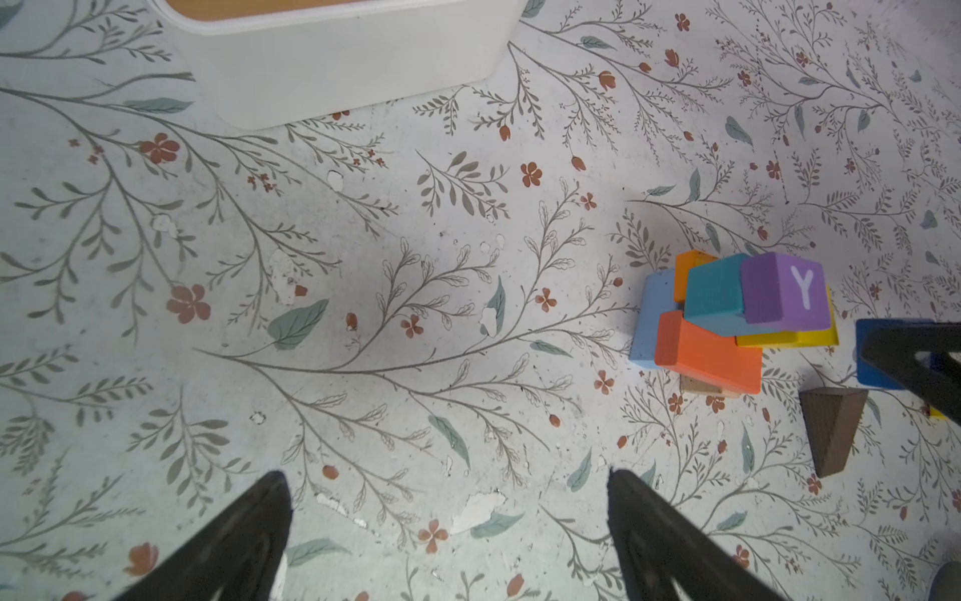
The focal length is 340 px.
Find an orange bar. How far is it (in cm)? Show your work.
Location: (705, 355)
Edge pixels: (658, 334), (761, 371)
Size in pixels = sqrt((761 - 658)^2 + (371 - 334)^2) = 109 px
Actual size: about 6.2 cm
Distance from the camera = focal length * actual size / size in pixels = 340 * 6.2 / 109 = 19.3 cm
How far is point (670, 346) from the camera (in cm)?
18.6
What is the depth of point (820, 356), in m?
0.272
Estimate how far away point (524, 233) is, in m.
0.218
